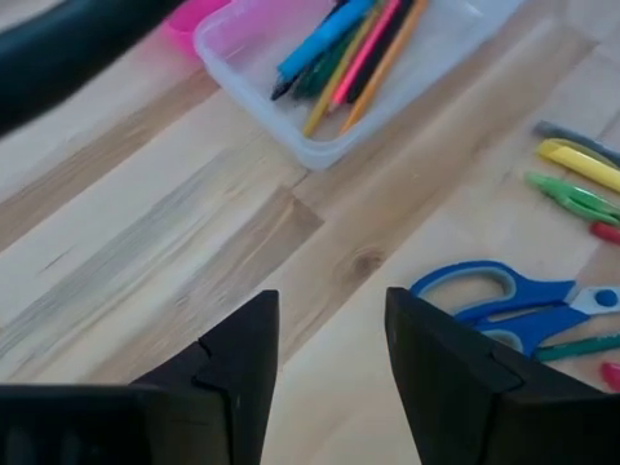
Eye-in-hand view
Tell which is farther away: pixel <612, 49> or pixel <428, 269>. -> pixel <612, 49>
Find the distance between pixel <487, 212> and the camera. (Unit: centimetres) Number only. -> 27.1
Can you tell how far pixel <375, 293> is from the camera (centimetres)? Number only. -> 24.8
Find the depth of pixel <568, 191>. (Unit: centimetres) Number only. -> 27.1
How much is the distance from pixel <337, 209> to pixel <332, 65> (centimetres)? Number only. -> 11.3
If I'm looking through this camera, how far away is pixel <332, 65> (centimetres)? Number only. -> 30.6
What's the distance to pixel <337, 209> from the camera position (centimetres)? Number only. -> 27.0
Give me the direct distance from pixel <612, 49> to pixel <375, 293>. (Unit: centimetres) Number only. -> 27.7
